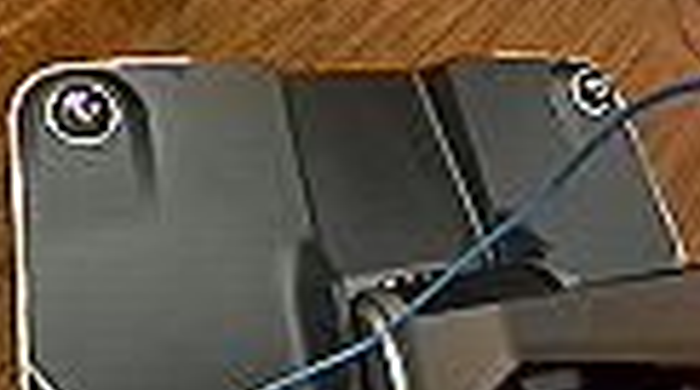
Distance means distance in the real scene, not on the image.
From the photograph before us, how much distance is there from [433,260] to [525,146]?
172 mm

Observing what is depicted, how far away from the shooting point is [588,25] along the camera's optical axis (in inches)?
41.72

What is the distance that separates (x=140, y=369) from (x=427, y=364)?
0.678 feet

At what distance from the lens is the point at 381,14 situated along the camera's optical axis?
34.80 inches

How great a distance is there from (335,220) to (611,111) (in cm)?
37.3

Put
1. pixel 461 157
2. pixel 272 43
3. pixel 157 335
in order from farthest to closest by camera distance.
pixel 272 43 → pixel 461 157 → pixel 157 335

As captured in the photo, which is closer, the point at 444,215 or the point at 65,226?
the point at 65,226

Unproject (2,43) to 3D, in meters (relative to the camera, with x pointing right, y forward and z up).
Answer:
(-0.449, 0.672, 0.197)

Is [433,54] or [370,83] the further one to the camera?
[433,54]

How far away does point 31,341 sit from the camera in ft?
1.169

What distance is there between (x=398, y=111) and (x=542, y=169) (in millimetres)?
165

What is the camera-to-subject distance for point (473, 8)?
96.1 centimetres

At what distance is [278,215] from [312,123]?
0.398 feet

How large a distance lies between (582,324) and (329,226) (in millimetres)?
261

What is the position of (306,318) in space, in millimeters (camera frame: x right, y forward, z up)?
(-34, 410, -99)

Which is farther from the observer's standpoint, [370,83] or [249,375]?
[370,83]

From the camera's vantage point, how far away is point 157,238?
15.90 inches

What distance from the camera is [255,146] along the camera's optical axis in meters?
0.455

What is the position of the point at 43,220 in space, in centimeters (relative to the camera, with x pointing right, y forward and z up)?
(-23.0, 38.4, -1.9)

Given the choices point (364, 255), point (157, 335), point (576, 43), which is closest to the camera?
point (157, 335)

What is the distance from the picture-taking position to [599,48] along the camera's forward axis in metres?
1.054

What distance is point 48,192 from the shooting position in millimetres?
391

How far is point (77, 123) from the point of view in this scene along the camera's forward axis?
40.5cm
